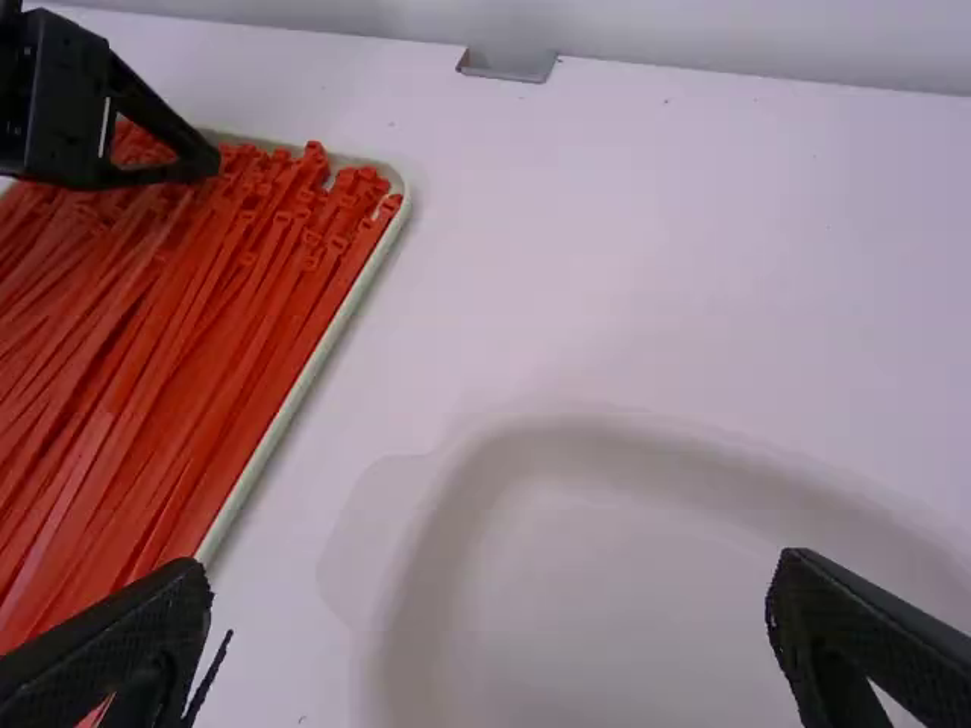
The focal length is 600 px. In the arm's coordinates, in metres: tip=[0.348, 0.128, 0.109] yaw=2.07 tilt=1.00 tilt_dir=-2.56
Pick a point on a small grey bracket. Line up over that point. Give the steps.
Small grey bracket: at (507, 65)
Going straight down, the gripper lands at: (540, 665)
Gap right in the image ~ -0.005 m
Gap up in the image ~ 0.366 m
Image right, in the arm's axes = (cos(yaw), sin(yaw)) = (cos(2.07), sin(2.07)) = (-0.479, 0.878)
Image up, in the arm's axes = (-sin(yaw), cos(yaw)) = (-0.878, -0.479)
Move = gap right * image right + gap up * image up = -0.005 * (-0.479, 0.878) + 0.366 * (-0.878, -0.479) = (-0.319, -0.180) m
Goal = tip + move = (0.348, 0.128) + (-0.319, -0.180) = (0.029, -0.052) m
Length of the move = sqrt((-0.319)**2 + (-0.180)**2) = 0.366 m
Lined up before the move (within 0.02 m)? 0.366 >= 0.02, so no
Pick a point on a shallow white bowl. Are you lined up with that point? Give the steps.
Shallow white bowl: at (607, 434)
Going straight down, the gripper lands at: (540, 665)
Gap right in the image ~ 0.030 m
Gap up in the image ~ 0.075 m
Image right, in the arm's axes = (cos(yaw), sin(yaw)) = (cos(2.07), sin(2.07)) = (-0.479, 0.878)
Image up, in the arm's axes = (-sin(yaw), cos(yaw)) = (-0.878, -0.479)
Move = gap right * image right + gap up * image up = 0.030 * (-0.479, 0.878) + 0.075 * (-0.878, -0.479) = (-0.080, -0.010) m
Goal = tip + move = (0.348, 0.128) + (-0.080, -0.010) = (0.268, 0.118) m
Length of the move = sqrt((-0.080)**2 + (-0.010)**2) = 0.081 m
Lined up (within 0.02 m)? 0.081 >= 0.02, so no
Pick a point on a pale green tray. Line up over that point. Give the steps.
Pale green tray: at (292, 398)
Going straight down, the gripper lands at: (540, 665)
Gap right in the image ~ -0.108 m
Gap up in the image ~ 0.110 m
Image right, in the arm's axes = (cos(yaw), sin(yaw)) = (cos(2.07), sin(2.07)) = (-0.479, 0.878)
Image up, in the arm's axes = (-sin(yaw), cos(yaw)) = (-0.878, -0.479)
Move = gap right * image right + gap up * image up = -0.108 * (-0.479, 0.878) + 0.110 * (-0.878, -0.479) = (-0.045, -0.148) m
Goal = tip + move = (0.348, 0.128) + (-0.045, -0.148) = (0.303, -0.020) m
Length of the move = sqrt((-0.045)**2 + (-0.148)**2) = 0.155 m
Lined up before the move (within 0.02 m)? 0.155 >= 0.02, so no
